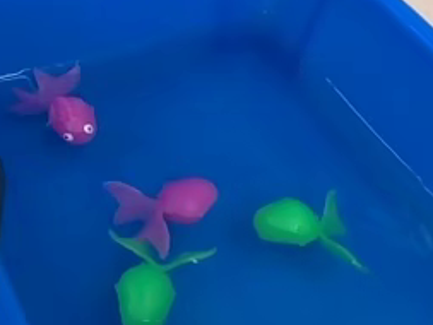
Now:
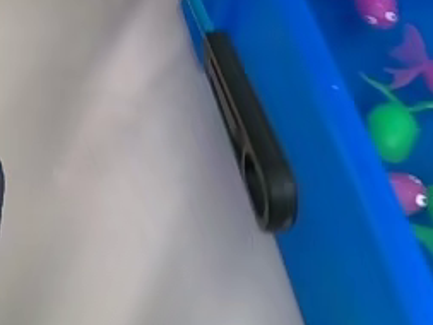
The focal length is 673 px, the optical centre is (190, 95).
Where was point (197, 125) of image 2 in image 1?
out of view
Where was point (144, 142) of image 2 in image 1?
out of view
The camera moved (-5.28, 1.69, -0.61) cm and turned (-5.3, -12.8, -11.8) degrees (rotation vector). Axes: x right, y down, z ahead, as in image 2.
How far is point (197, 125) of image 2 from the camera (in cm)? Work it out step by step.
Match in image 1: out of view, so can't triangulate
Depth by eye ≈ 24.4 cm
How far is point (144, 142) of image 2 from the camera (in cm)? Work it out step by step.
Match in image 1: out of view, so can't triangulate
Depth by eye ≈ 23.8 cm
